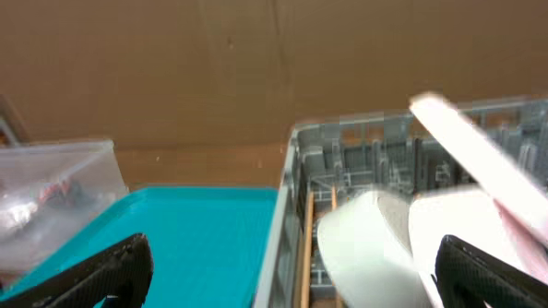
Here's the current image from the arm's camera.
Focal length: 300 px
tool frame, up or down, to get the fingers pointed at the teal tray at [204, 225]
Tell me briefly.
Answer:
Move the gripper down.
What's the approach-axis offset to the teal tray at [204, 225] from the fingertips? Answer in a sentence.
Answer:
The approach-axis offset between the TCP and the teal tray is 27 cm.
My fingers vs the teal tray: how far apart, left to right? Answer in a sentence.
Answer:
To be in line with the teal tray, the fingertips should slide 13 cm left.
